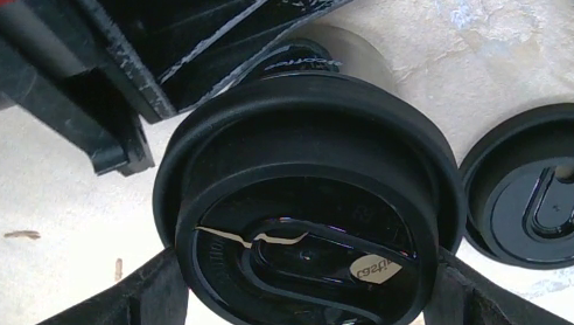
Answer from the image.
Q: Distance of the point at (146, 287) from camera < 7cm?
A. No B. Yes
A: A
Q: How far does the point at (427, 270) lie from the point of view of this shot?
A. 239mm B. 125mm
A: B
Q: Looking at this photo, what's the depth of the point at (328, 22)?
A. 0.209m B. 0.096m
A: A
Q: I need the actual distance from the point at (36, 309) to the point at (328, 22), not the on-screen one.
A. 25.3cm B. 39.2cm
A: A
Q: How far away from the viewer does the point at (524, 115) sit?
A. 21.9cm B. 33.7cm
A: A
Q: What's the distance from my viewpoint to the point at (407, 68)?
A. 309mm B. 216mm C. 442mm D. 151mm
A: B
